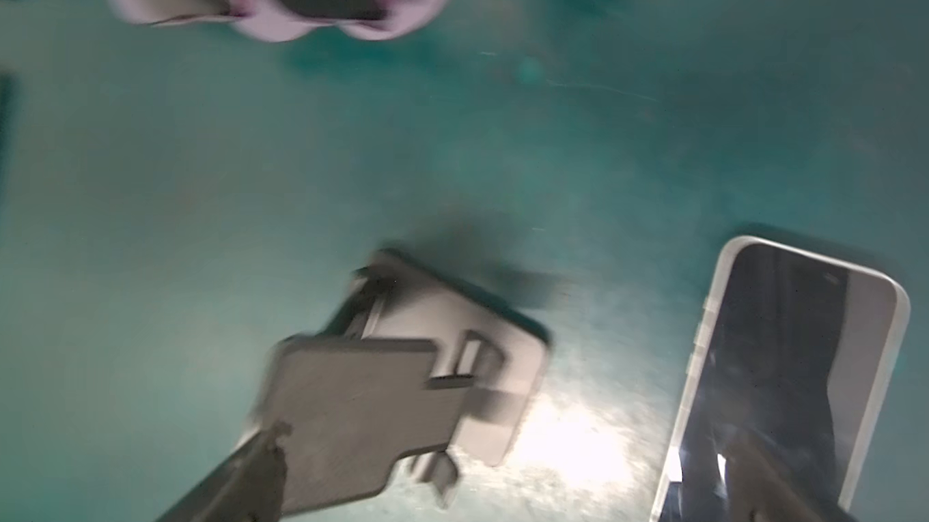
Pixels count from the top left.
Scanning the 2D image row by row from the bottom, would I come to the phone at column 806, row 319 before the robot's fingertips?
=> no
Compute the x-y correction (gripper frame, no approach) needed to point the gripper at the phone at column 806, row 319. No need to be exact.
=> 0.14 m to the right and 0.05 m down
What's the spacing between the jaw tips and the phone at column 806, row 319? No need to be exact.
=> 0.18 m
